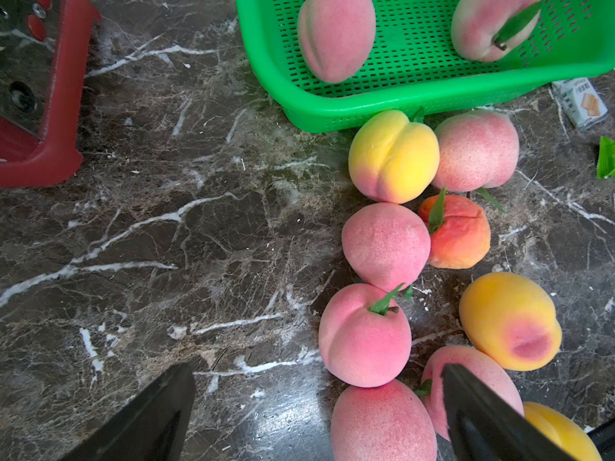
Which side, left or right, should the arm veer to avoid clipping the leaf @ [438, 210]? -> left
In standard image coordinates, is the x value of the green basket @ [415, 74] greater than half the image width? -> yes
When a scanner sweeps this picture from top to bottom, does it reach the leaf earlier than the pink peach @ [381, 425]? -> yes
